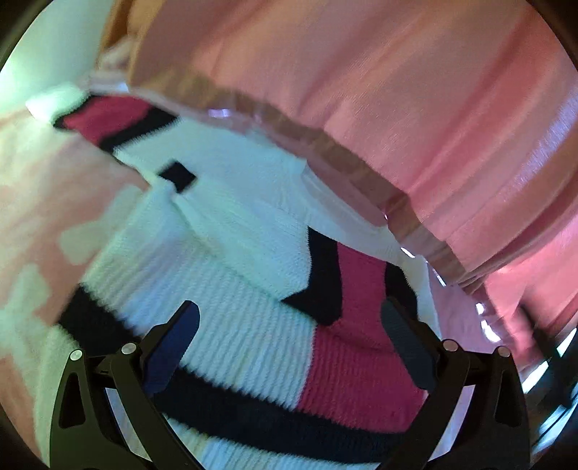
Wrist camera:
Give me the range from the camera to the surface at (272, 286). Measure in mm.
=> 197 millimetres
Which is farther from the spot the photo was taken from, the surface at (442, 162) or the surface at (247, 360)?
=> The surface at (442, 162)
The surface at (405, 389) vs the surface at (314, 115): is the first one nearer the camera? (yes/no)
=> Yes
Range to the surface at (300, 197), in mm?
=> 315 millimetres
Distance, the surface at (272, 286) to the surface at (442, 162), in mm?
=> 419 millimetres
